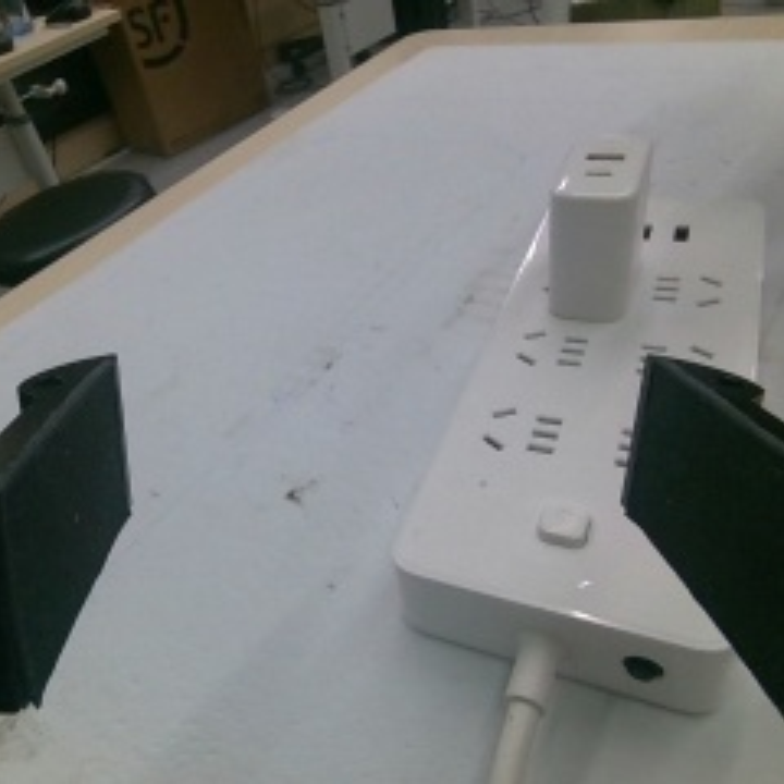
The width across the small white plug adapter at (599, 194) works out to 1.2in.
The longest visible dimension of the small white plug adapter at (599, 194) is 2.5in.
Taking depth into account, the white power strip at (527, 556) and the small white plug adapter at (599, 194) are 4.7in apart.
